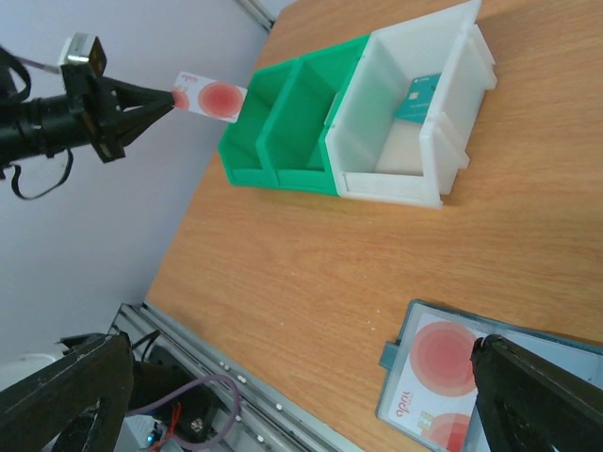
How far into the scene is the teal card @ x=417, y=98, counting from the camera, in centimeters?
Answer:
41.2 cm
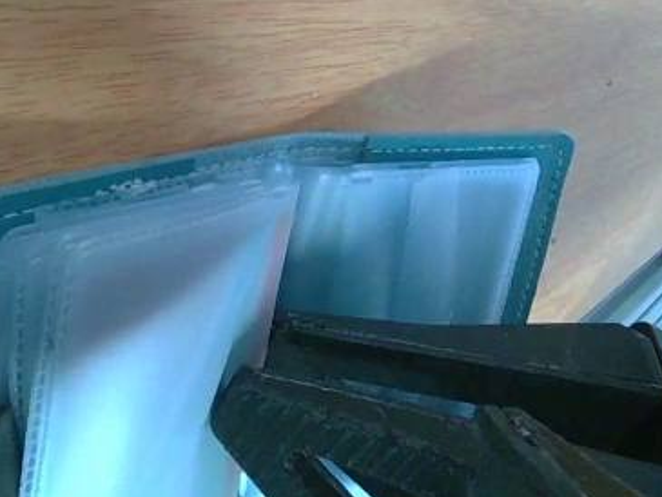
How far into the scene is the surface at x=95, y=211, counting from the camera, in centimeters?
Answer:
10.2 cm
